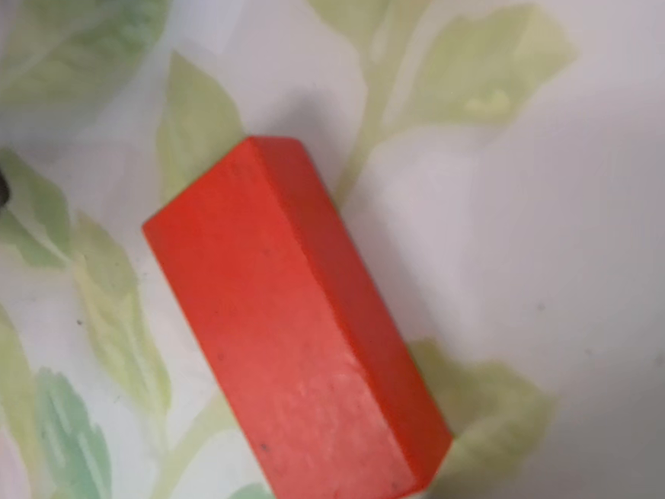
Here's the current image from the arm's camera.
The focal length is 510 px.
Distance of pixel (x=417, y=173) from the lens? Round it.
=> I'd estimate 0.09 m.
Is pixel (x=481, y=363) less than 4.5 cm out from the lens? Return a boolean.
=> false
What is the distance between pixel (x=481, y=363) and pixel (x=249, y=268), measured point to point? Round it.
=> Approximately 0.04 m.
